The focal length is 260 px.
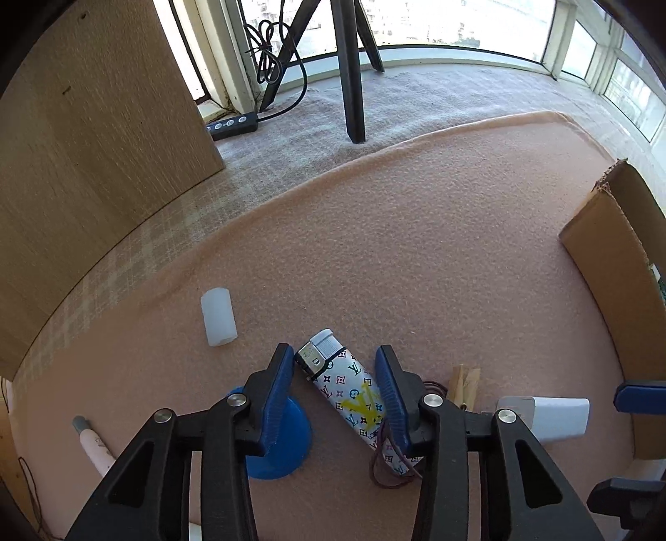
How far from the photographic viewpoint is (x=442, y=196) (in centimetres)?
16.9

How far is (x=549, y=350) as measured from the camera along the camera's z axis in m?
0.12

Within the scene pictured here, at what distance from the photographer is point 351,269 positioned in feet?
0.50

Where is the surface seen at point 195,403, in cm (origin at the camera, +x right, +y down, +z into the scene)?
(-8.4, 7.4, 12.7)

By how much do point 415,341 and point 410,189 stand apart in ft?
0.35

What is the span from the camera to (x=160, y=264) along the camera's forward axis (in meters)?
0.17

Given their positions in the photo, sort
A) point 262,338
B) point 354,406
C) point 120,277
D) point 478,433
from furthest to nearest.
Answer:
point 120,277, point 262,338, point 354,406, point 478,433

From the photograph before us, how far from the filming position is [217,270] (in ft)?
0.53

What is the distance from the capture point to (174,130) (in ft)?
0.52

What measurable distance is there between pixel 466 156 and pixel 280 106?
21.2cm

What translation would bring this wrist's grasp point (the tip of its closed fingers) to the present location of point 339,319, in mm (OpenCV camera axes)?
(3, -14, 11)

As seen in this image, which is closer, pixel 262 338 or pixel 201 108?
pixel 262 338

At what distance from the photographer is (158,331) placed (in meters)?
0.15

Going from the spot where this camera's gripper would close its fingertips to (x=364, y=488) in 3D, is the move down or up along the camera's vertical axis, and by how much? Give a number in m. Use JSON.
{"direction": "down", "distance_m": 0.075}

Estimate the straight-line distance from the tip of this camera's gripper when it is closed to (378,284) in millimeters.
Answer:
45

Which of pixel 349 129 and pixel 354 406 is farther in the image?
pixel 349 129

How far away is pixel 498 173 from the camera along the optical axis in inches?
6.97

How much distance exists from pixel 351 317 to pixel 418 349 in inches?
1.63

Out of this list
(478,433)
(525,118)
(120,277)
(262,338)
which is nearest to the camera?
(478,433)

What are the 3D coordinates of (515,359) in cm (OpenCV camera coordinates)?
(10.8, 4.7, 12.0)

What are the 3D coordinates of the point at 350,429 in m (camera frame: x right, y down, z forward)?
(0.009, 0.077, 0.117)

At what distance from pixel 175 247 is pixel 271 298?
0.333ft

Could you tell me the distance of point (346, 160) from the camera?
7.60 inches

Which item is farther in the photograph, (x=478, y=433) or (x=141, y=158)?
(x=141, y=158)

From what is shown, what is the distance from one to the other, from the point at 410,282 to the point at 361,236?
0.139 ft

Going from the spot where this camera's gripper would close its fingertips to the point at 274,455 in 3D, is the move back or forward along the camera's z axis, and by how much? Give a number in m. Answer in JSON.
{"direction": "back", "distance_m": 0.032}

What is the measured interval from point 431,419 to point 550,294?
139 mm
